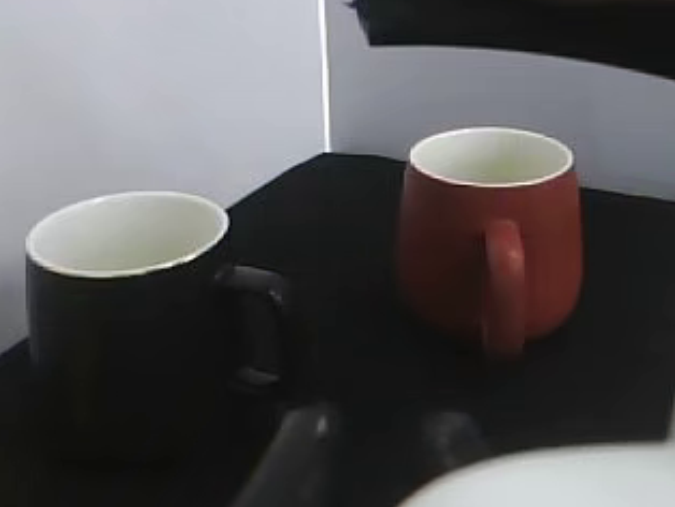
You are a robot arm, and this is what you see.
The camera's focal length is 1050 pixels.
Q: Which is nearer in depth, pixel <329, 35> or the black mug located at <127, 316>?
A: the black mug located at <127, 316>
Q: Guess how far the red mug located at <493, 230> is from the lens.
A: 18.1 inches
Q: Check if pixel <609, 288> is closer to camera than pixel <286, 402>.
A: no
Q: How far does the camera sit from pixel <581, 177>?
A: 26.5 inches
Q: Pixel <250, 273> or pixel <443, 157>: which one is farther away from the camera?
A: pixel <443, 157>
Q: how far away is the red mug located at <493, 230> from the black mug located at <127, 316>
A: 6.4 inches
